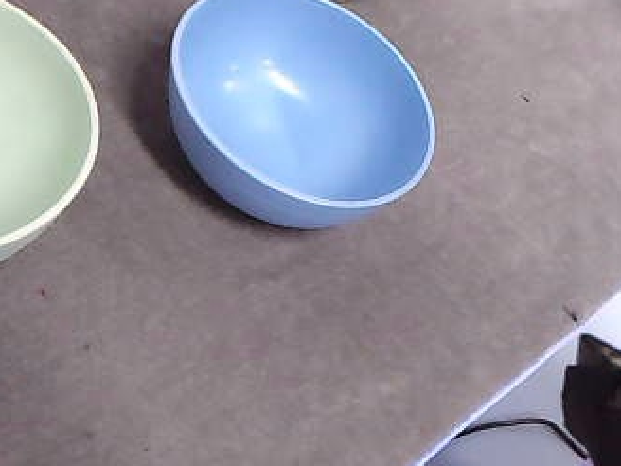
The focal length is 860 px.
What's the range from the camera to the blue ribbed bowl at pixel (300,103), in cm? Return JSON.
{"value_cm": 47.2}

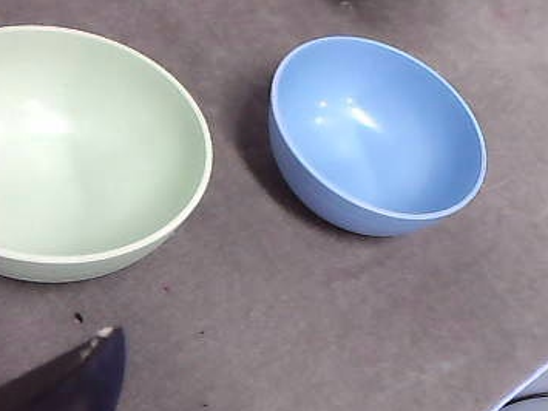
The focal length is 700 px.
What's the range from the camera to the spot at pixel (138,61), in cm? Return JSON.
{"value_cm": 38.5}

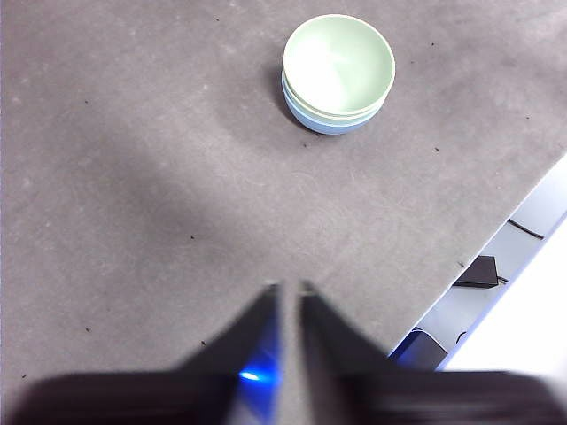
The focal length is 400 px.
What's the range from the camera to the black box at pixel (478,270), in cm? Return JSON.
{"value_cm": 130.7}

